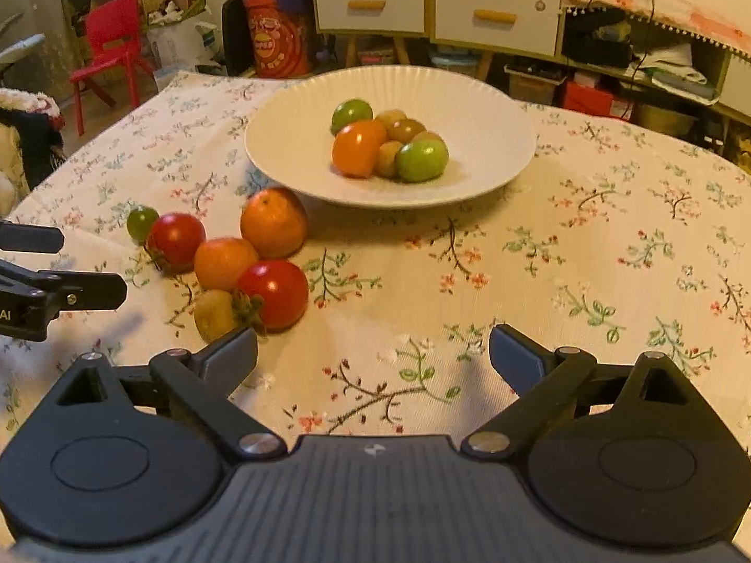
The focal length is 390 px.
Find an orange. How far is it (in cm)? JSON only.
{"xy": [272, 221], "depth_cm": 21.6}
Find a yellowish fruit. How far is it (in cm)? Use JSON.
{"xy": [386, 167], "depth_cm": 26.3}
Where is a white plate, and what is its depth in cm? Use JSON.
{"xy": [485, 127], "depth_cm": 29.0}
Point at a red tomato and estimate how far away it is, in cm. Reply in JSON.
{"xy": [173, 238], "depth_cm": 21.5}
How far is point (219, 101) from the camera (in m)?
0.429
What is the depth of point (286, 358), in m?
0.183
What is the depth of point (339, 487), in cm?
4.7
